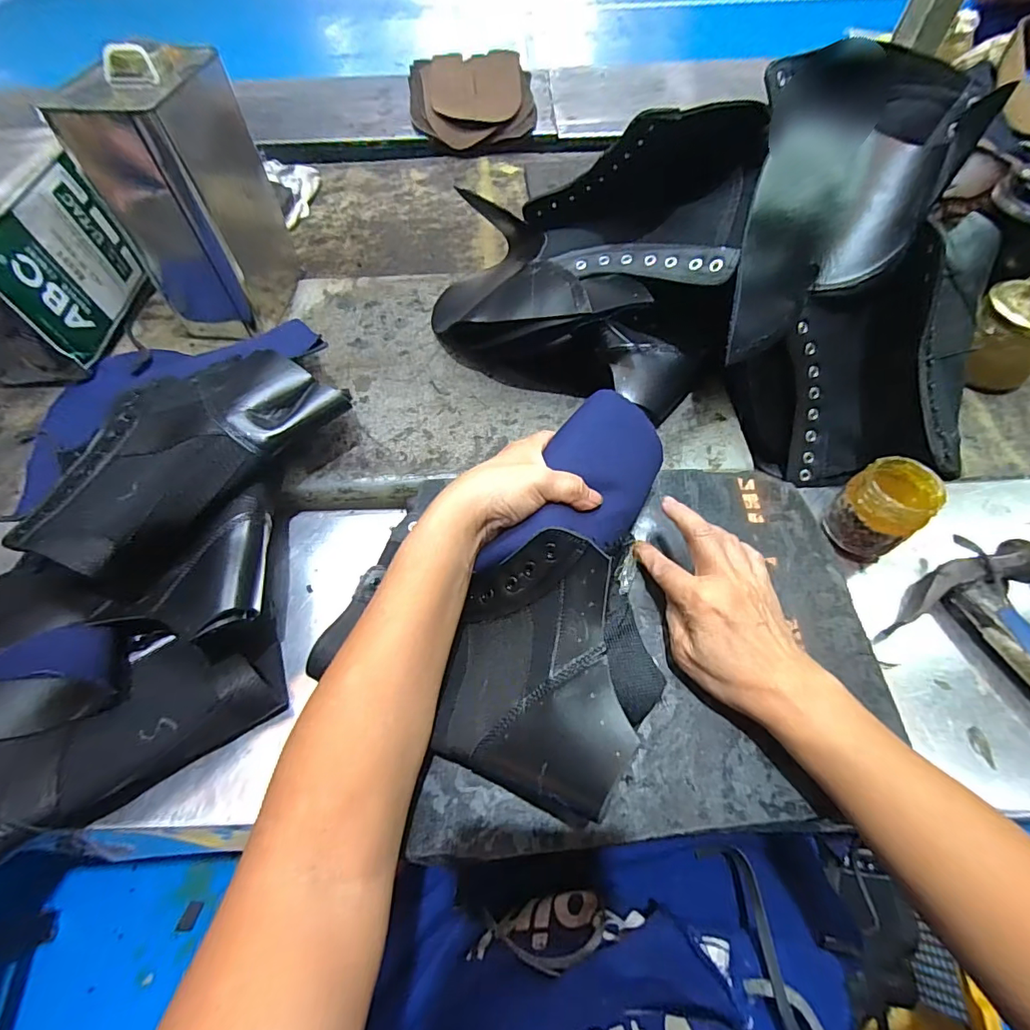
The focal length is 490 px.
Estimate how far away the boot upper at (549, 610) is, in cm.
32.6
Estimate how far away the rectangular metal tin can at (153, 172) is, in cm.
53.1
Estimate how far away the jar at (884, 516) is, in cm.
39.3
